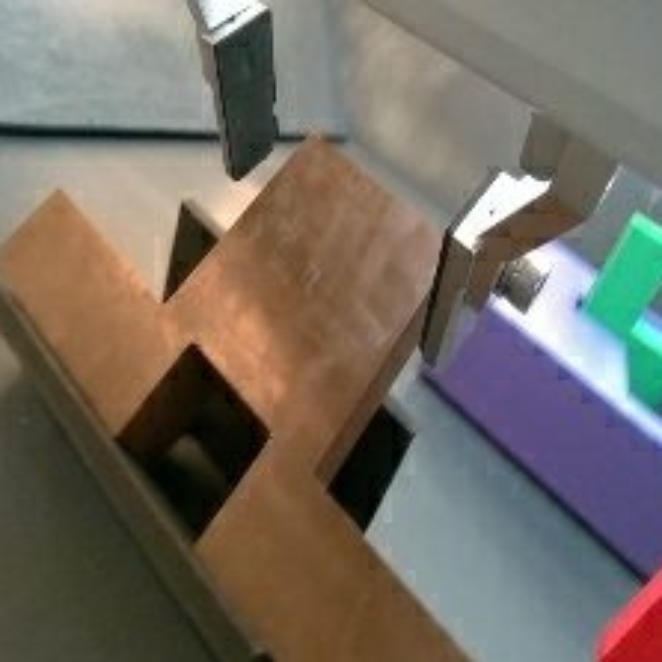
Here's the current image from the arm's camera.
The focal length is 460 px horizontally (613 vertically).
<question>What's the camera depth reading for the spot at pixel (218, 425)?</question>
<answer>17.0cm</answer>
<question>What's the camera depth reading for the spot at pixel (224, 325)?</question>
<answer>13.8cm</answer>
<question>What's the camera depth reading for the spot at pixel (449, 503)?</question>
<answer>22.4cm</answer>
